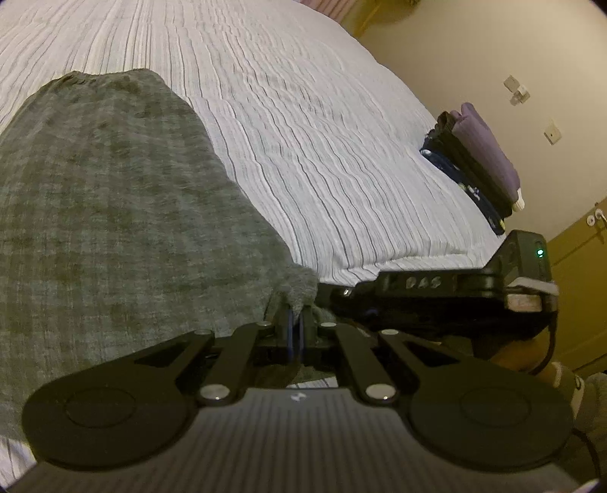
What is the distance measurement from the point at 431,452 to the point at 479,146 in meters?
0.75

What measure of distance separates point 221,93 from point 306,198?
0.19 m

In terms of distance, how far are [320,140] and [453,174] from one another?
42.2 centimetres

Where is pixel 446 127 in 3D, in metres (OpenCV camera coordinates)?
(0.388, -0.299, 0.623)

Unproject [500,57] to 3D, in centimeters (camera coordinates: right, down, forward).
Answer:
(136.2, -124.9, 121.8)

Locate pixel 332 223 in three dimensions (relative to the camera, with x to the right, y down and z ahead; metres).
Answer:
(0.034, -0.018, 0.279)

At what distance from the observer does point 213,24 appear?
17.75 inches

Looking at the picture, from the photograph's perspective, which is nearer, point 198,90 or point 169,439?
point 169,439

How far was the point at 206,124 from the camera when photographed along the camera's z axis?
27.2 cm

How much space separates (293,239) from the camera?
0.24 metres

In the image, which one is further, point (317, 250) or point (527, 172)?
point (527, 172)

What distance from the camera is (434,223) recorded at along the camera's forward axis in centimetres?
39.8

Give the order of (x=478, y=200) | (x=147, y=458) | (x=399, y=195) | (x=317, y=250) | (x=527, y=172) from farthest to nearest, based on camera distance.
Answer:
(x=527, y=172)
(x=478, y=200)
(x=399, y=195)
(x=317, y=250)
(x=147, y=458)

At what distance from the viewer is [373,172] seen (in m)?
0.38

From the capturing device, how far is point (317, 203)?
28.5cm

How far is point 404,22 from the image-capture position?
1697 mm

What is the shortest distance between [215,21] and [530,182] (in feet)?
6.00

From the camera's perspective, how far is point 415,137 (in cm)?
61.1

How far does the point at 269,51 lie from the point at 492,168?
60.4cm

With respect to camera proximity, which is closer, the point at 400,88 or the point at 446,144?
the point at 446,144

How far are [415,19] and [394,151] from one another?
2139 mm

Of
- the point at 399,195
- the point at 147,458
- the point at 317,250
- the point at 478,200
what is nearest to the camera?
the point at 147,458

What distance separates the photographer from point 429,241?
14.22 inches
